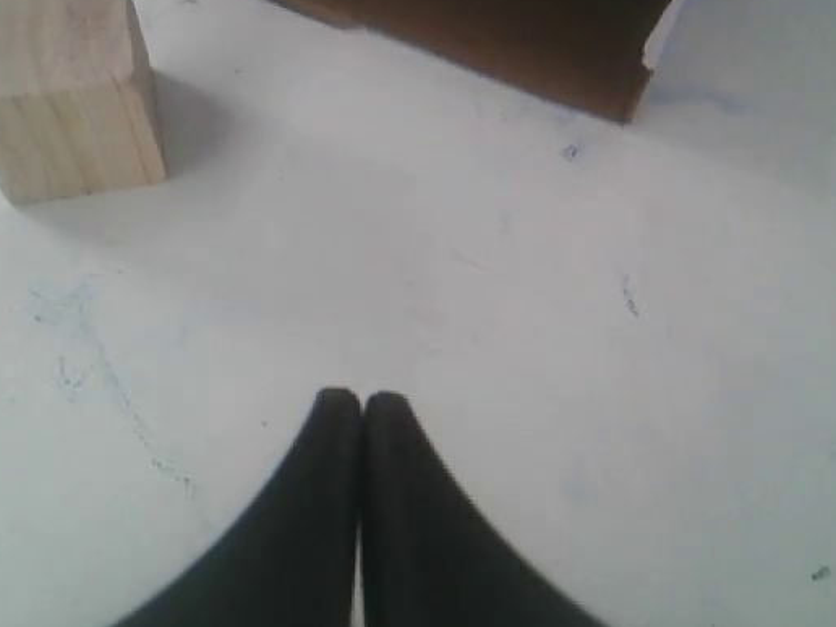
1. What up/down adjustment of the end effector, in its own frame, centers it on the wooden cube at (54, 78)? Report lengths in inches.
Move 1.2in up.
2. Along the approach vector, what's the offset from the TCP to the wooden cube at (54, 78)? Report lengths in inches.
Roughly 6.6in ahead of the tips.
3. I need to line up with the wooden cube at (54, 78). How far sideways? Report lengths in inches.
3.9in to the left, approximately.
